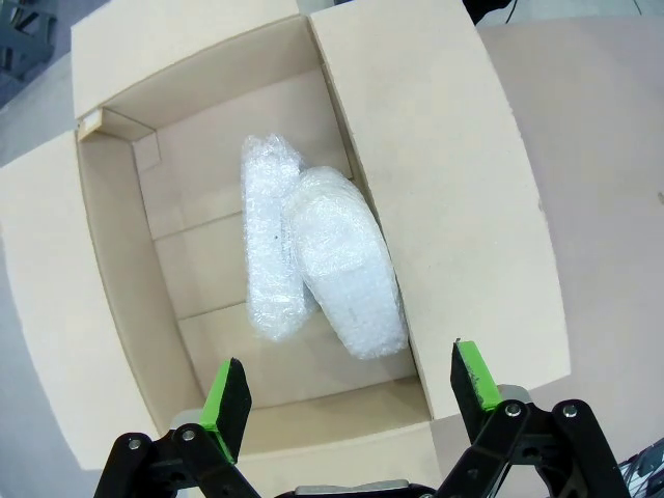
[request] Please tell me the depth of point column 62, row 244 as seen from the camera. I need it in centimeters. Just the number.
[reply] 29.9
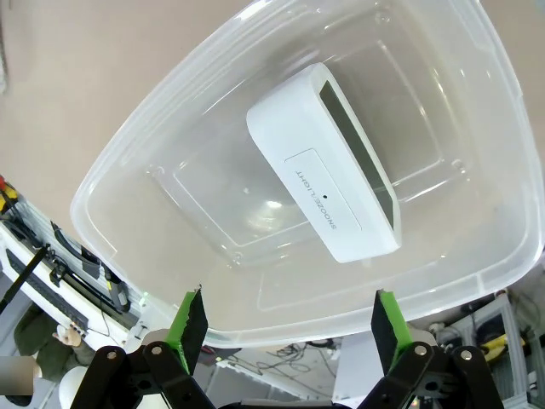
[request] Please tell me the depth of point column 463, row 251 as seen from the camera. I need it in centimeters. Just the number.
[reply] 20.4
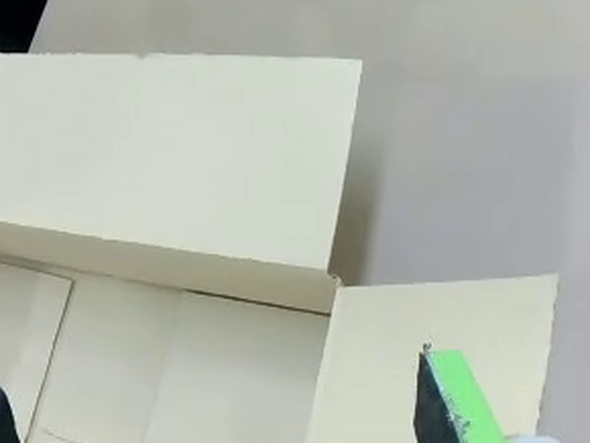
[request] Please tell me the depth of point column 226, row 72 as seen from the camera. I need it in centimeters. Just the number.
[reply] 42.0
